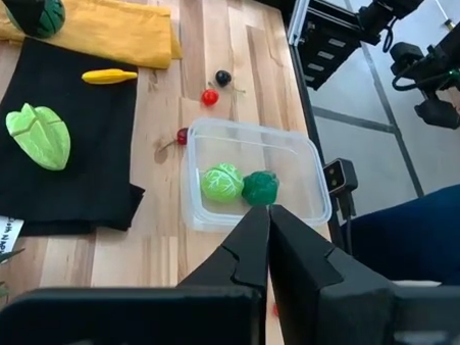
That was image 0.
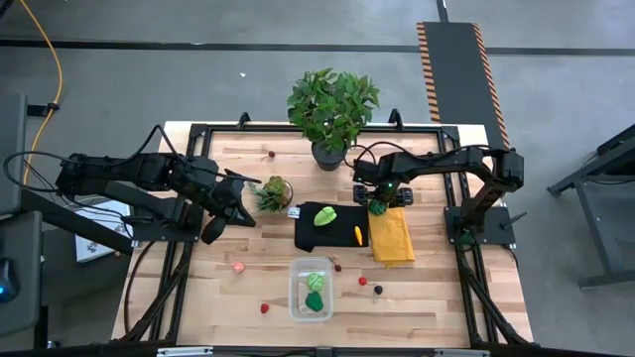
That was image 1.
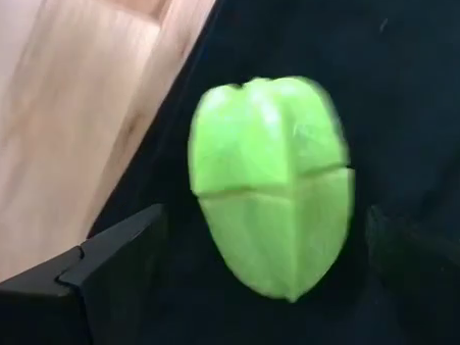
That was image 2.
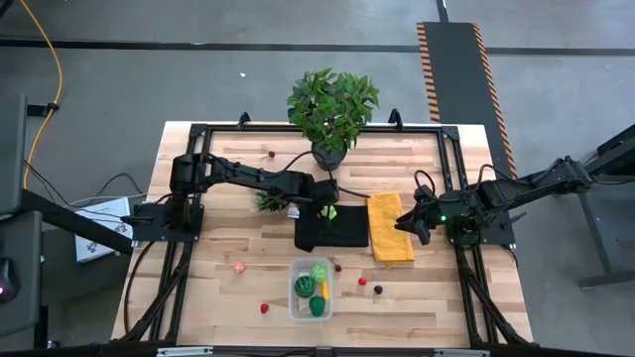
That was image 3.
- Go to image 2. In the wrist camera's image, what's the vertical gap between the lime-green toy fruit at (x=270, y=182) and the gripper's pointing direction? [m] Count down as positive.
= -0.018
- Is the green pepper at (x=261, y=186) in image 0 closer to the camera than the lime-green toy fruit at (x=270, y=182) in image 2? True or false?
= False.
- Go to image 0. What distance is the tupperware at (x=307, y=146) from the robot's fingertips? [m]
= 0.333
